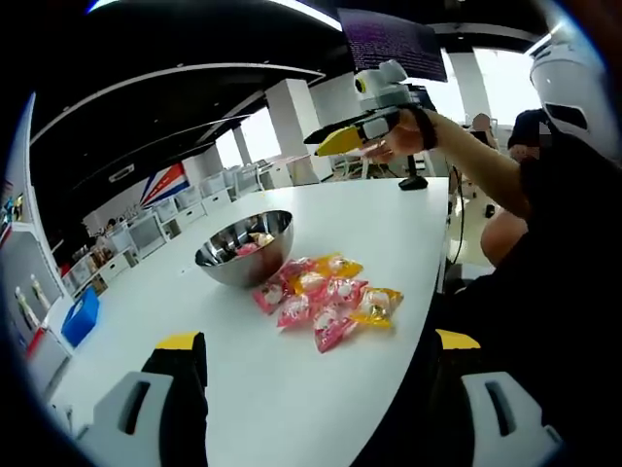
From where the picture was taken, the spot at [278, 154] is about 510.9 cm away.
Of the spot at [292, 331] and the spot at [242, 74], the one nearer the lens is the spot at [292, 331].
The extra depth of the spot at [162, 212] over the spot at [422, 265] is 152.2 cm.
